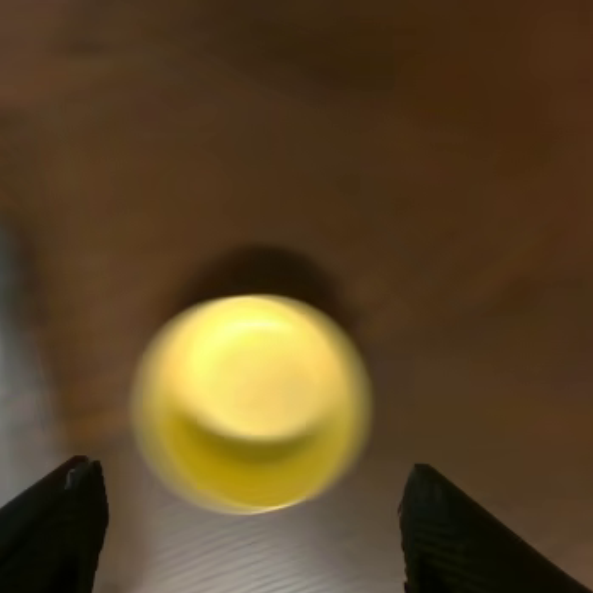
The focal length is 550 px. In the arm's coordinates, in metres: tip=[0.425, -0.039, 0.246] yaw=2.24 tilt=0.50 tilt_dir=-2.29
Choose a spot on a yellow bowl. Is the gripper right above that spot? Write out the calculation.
Yellow bowl: at (248, 400)
Where the gripper would land: (287, 382)
Error right in the image ≈ -0.025 m
Error up in the image ≈ -0.012 m
Image right, in the arm's axes = (cos(yaw), sin(yaw)) = (cos(2.24), sin(2.24)) = (-0.620, 0.784)
Image up, in the arm's axes = (-sin(yaw), cos(yaw)) = (-0.784, -0.620)
Move = error right × image right + error up × image up = -0.025 × (-0.620, 0.784) + (-0.012) × (-0.784, -0.620) = (0.025, -0.012) m
New position = tip + move = (0.425, -0.039) + (0.025, -0.012) = (0.450, -0.051) m
Length of the move = √(0.025² + (-0.012)²) = 0.028 m
Lined up (within 0.02 m)? 0.028 ≥ 0.02, so no
